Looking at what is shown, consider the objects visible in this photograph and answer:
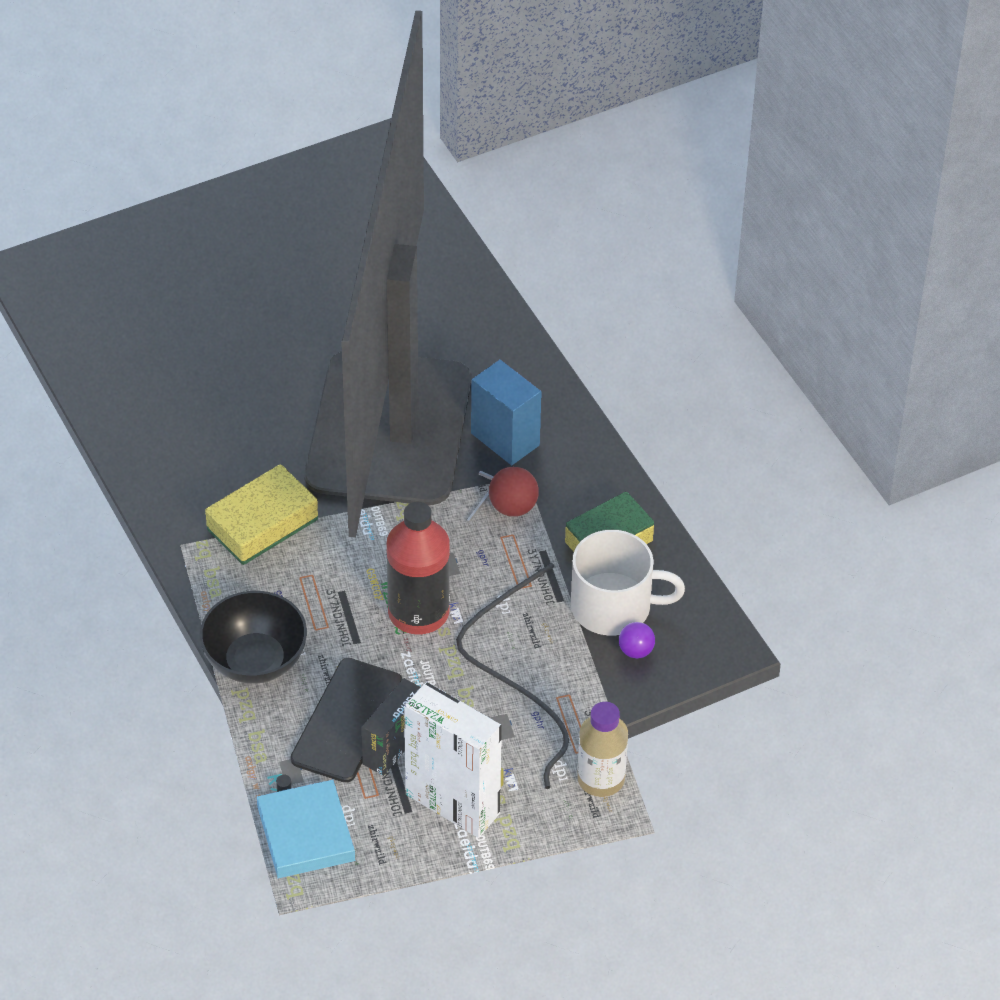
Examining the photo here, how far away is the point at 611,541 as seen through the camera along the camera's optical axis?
3.677 meters

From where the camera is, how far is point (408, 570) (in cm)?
358.2

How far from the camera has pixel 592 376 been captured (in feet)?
16.766

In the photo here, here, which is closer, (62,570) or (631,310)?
(62,570)

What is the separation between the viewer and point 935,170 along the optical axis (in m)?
4.431

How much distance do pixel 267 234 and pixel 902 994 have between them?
52.12 inches

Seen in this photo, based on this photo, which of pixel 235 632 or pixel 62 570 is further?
pixel 62 570

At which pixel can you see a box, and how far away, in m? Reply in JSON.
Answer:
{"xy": [387, 729], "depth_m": 3.496}

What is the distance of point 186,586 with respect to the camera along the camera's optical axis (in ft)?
12.169

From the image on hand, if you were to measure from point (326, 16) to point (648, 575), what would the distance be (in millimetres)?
2247

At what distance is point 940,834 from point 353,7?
6.207 feet

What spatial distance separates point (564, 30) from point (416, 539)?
75.44 inches

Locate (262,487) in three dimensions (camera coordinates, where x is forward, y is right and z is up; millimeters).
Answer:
(3752, -269, 14)

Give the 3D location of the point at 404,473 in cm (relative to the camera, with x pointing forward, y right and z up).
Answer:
(380.3, -10.9, 3.0)

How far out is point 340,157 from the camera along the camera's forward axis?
415.2 centimetres

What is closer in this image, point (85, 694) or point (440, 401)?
point (440, 401)

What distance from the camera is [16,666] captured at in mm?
4738

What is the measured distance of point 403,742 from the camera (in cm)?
354.8
